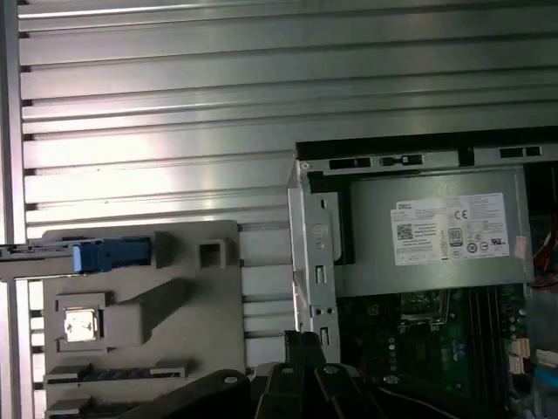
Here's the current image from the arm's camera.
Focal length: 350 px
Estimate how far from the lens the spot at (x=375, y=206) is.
229 mm
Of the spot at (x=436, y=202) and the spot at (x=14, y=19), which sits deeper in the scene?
the spot at (x=14, y=19)
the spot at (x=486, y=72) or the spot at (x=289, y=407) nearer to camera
the spot at (x=289, y=407)
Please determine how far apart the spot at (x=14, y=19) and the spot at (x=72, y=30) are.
66 mm
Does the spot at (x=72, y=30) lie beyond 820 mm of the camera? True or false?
false
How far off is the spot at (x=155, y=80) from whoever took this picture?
393 mm
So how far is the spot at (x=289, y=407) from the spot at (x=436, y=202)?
184 mm
